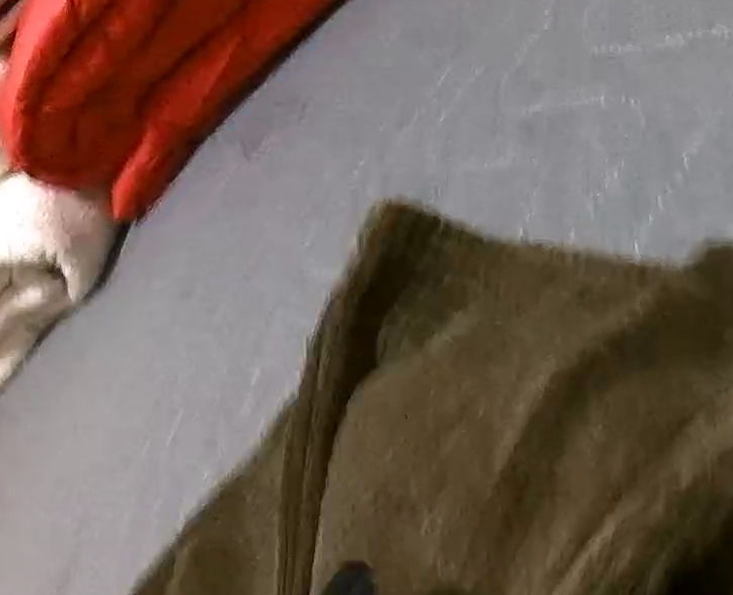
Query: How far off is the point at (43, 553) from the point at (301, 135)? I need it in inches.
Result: 20 inches
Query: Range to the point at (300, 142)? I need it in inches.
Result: 25 inches
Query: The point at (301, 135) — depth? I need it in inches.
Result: 25 inches
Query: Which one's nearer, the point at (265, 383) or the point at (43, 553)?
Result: The point at (265, 383)
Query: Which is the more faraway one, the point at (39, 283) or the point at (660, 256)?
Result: The point at (39, 283)
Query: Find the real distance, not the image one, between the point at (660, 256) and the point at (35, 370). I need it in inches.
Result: 44 inches
